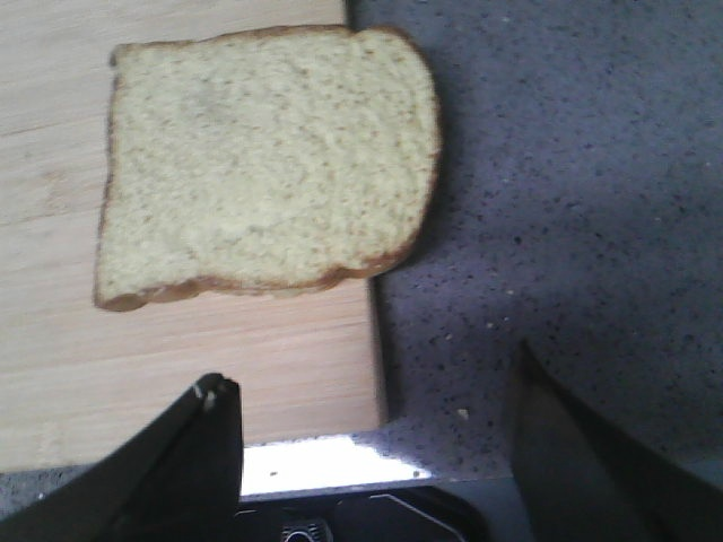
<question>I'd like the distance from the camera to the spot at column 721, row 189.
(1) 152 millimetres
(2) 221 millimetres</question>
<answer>2</answer>
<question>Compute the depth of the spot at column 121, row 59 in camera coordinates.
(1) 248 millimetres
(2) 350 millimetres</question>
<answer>1</answer>
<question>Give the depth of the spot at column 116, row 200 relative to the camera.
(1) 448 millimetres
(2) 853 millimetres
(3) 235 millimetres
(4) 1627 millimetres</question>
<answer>3</answer>
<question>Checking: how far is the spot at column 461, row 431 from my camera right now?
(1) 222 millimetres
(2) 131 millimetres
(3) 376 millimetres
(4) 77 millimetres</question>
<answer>1</answer>
